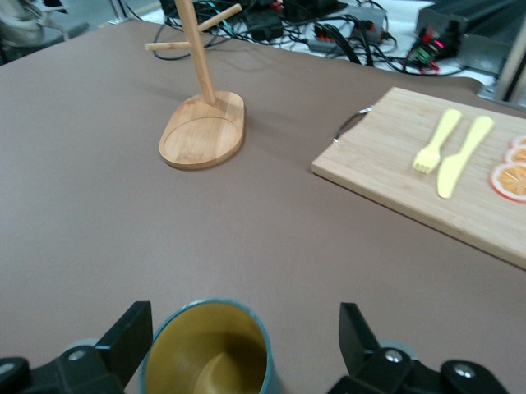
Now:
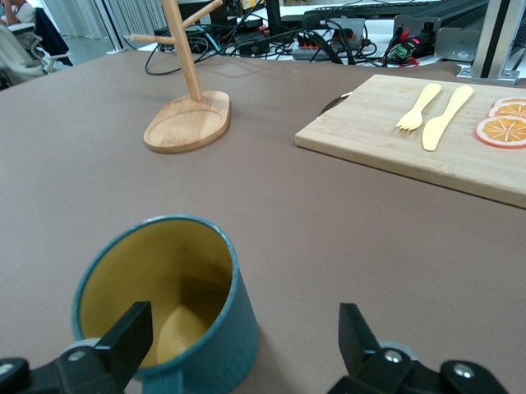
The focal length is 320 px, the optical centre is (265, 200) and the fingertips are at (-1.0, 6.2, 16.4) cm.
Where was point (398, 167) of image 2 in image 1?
[412, 213]
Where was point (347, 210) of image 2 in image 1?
[360, 257]
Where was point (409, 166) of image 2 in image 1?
[423, 214]
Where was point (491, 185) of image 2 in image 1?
[499, 246]
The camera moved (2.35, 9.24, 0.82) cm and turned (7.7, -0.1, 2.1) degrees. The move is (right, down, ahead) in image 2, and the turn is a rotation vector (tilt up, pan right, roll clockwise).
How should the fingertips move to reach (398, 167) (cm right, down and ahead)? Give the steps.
In image 1: (412, 213)
Lens distortion: small
With the camera's turn undone = (412, 213) rotated by (-7.7, 0.1, -2.1) degrees = (416, 251)
Disparity in y = 251 − 167 = 84 px
Pixels from centre = 251 − 200 = 51 px
Depth = (focal length × move down − pixels from centre × move ahead) / disparity = (320 × 9.24 − 51 × 0.82) / 84 = (2956.8 − 41.82) / 84 = 2914.98 / 84 = 34.7 cm
Right of the camera = (x − centre x) × depth / focal length = (398 − 265) × 34.7 / 320 = 14.4 cm
Down from the camera = (y − centre y) × depth / focal length = (167 − 200) × 34.7 / 320 = -3.6 cm
Offset = (right, down, depth) − fingertips = (14.4, -3.6, 34.7) − (-1.0, 6.2, 16.4) = (15.4, -9.8, 18.3) cm
Would closing now pinch that exact spot? no
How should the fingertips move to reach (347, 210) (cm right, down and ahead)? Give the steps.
In image 1: (360, 257)
Lens distortion: small
With the camera's turn undone = (360, 257) rotated by (-7.7, 0.1, -2.1) degrees = (367, 299)
Disparity in y = 299 − 210 = 89 px
Pixels from centre = 299 − 200 = 99 px
Depth = (focal length × move down − pixels from centre × move ahead) / disparity = (320 × 9.24 − 99 × 0.82) / 89 = (2956.8 − 81.18) / 89 = 2875.62 / 89 = 32.3 cm
Right of the camera = (x − centre x) × depth / focal length = (347 − 265) × 32.3 / 320 = 8.3 cm
Down from the camera = (y − centre y) × depth / focal length = (210 − 200) × 32.3 / 320 = 1.0 cm
Offset = (right, down, depth) − fingertips = (8.3, 1.0, 32.3) − (-1.0, 6.2, 16.4) = (9.3, -5.2, 15.9) cm
Would closing now pinch that exact spot? no
